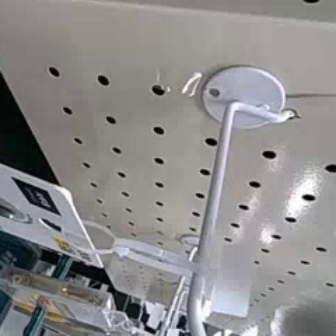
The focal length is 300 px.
### Work out which of pixel <282, 55> and pixel <178, 172> is closer to the camera. Tell me briefly.
Pixel <282, 55> and pixel <178, 172> differ in depth, and the closer of them is pixel <282, 55>.

### How much distance separates the camera from the white hook near <221, 174> (millimeters)? Tell me briefly.
The camera is separated from the white hook near <221, 174> by 115 millimetres.

### Camera-to-pixel <310, 67> range (millimeters)? Tell me briefly.
The camera sees pixel <310, 67> at a depth of 119 millimetres.

